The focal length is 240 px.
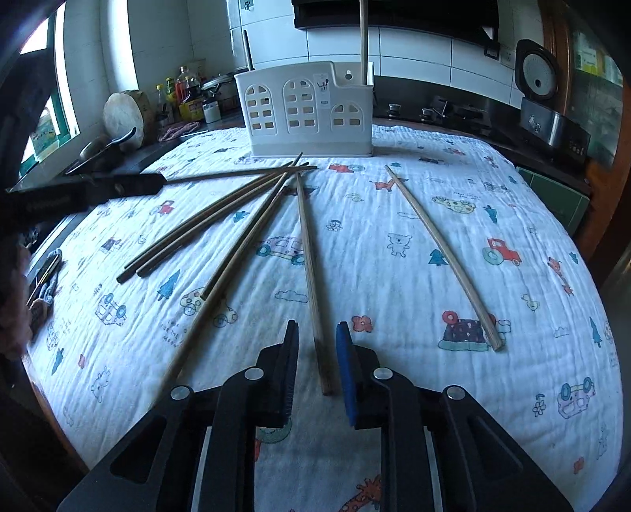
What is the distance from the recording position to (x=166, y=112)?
72.7cm

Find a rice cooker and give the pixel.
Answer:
(540,75)

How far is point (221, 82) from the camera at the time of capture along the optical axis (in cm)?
79.0

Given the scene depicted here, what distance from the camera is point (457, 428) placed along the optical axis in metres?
0.05

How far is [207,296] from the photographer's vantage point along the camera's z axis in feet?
0.53

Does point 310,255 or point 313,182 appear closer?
point 310,255

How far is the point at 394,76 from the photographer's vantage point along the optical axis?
0.80 metres

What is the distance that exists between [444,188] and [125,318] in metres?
0.35

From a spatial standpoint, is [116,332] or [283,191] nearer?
[116,332]

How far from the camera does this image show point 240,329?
0.14 metres

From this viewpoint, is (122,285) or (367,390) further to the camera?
(122,285)

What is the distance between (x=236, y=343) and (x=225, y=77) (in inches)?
46.19

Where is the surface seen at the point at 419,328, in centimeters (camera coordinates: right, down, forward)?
(6.3, 3.6, 13.3)

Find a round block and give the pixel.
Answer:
(124, 114)

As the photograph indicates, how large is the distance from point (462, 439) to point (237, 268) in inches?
6.82

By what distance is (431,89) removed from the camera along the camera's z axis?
2.547 feet

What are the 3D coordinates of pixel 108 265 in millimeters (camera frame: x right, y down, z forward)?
(-233, -3, 201)

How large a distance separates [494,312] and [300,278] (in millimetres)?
141

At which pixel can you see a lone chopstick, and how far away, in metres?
(449, 252), 0.171 metres

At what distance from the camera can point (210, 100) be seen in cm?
72.7

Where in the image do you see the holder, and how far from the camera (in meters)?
[307, 110], 0.280 meters
